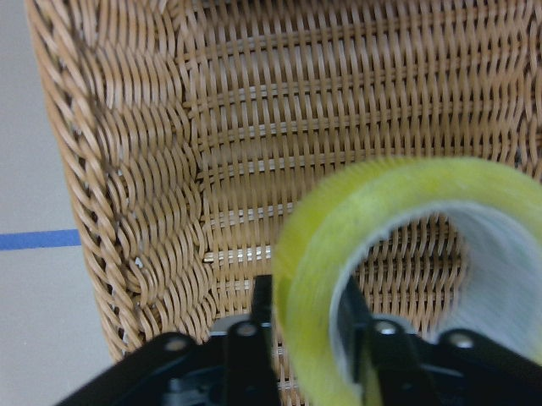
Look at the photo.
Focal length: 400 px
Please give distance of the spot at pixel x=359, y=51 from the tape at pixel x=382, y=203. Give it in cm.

10.6 cm

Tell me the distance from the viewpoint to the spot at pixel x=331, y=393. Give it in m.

0.131 m

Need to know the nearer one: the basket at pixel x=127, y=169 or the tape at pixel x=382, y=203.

The tape

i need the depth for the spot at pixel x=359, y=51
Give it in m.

0.202 m

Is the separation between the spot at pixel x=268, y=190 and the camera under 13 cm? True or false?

False

